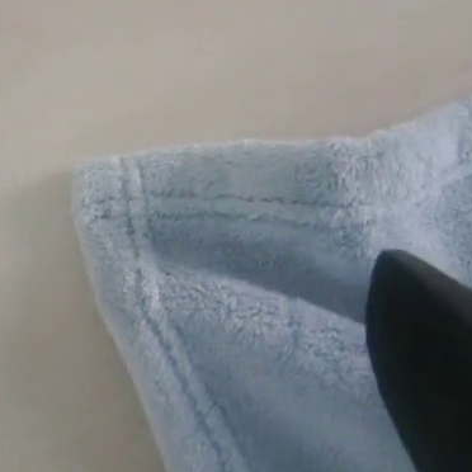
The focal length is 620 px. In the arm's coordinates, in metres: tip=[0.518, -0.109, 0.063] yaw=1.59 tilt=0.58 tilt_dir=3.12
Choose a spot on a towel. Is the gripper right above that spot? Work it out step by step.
Towel: at (231, 253)
Going straight down, the gripper lands at: (169, 318)
Gap right in the image ≈ 0.018 m
Gap up in the image ≈ 0.020 m
Image right, in the arm's axes = (cos(yaw), sin(yaw)) = (cos(1.59), sin(1.59)) = (-0.019, 1.000)
Image up, in the arm's axes = (-sin(yaw), cos(yaw)) = (-1.000, -0.019)
Move = gap right × image right + gap up × image up = 0.018 × (-0.019, 1.000) + 0.020 × (-1.000, -0.019) = (-0.020, 0.018) m
New position = tip + move = (0.518, -0.109) + (-0.020, 0.018) = (0.498, -0.091) m
Length of the move = √((-0.020)² + 0.018²) = 0.027 m
Lined up (within 0.02 m)? 0.027 ≥ 0.02, so no
